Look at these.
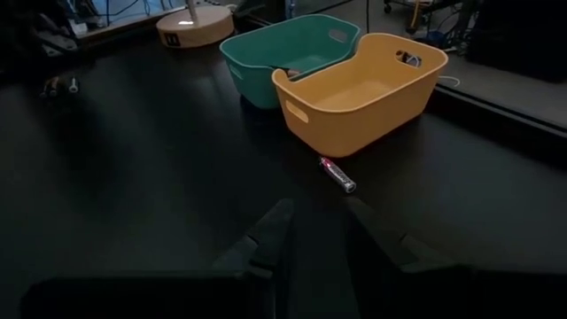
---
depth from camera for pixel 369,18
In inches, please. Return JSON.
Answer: {"answer_in": 109.7}
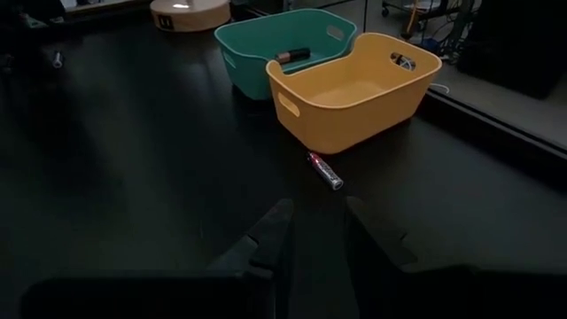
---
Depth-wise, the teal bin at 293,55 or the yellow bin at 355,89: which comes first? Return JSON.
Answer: {"answer": "yellow bin"}
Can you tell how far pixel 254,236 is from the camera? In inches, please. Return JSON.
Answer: {"answer_in": 2.9}
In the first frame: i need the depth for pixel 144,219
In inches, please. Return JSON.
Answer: {"answer_in": 9.3}
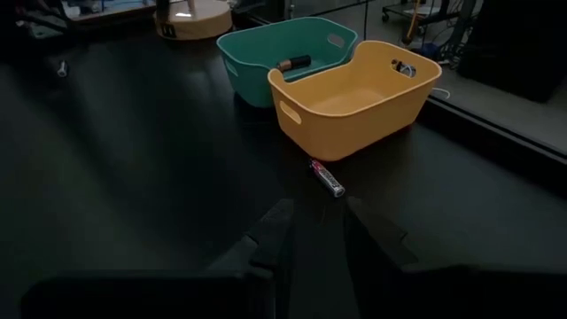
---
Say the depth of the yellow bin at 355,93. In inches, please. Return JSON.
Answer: {"answer_in": 13.8}
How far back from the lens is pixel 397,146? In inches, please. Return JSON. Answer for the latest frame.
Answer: {"answer_in": 11.2}
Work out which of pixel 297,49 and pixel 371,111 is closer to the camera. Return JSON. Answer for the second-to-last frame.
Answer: {"answer": "pixel 371,111"}
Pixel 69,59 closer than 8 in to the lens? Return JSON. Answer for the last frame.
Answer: {"answer": false}
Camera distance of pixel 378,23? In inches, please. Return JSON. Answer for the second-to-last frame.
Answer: {"answer_in": 107.9}
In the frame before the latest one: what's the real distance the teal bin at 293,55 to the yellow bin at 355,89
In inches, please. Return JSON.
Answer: {"answer_in": 4.4}
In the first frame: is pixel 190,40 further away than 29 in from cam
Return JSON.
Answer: {"answer": false}
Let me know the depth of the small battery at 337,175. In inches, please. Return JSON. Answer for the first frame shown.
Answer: {"answer_in": 9.5}
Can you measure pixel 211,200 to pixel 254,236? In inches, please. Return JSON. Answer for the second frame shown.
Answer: {"answer_in": 6.5}
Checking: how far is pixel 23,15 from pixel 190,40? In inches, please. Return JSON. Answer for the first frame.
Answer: {"answer_in": 8.8}
